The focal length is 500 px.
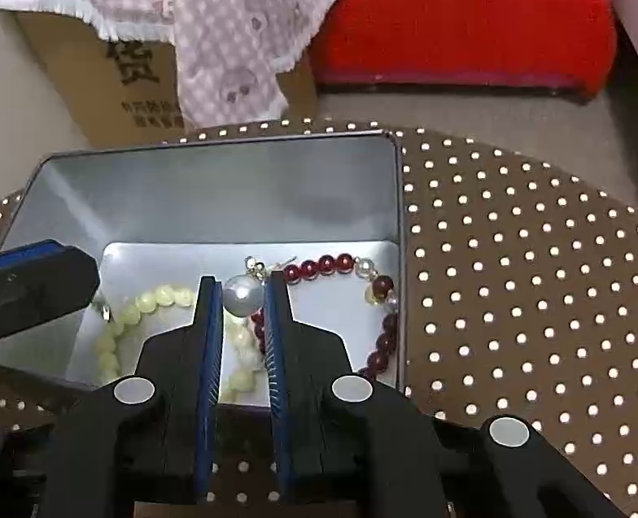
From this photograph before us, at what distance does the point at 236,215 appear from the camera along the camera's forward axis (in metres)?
0.207

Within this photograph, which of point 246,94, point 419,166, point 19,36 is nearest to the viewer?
point 419,166

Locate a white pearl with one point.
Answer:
(242, 294)

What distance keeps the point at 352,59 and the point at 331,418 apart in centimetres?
119.8

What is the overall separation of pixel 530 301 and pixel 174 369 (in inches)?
6.10

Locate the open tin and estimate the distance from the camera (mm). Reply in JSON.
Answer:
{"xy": [167, 203], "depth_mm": 203}

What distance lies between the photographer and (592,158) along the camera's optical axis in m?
1.092

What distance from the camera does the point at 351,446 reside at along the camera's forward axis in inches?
3.08

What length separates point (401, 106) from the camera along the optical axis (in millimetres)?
1257

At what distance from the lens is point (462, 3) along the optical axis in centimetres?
98.5

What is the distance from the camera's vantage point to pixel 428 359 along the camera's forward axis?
0.190m

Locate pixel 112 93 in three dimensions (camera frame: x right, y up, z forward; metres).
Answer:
(-0.402, 0.319, 0.890)

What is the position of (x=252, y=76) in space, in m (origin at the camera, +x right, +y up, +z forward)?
(-0.095, 0.267, 0.703)

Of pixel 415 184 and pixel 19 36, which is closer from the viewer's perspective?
pixel 415 184

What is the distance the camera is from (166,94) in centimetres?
86.4

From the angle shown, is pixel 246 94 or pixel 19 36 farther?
pixel 19 36

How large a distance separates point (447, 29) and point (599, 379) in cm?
106.3

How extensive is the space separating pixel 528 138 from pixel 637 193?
314 millimetres

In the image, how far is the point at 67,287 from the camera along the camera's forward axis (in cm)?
12.8
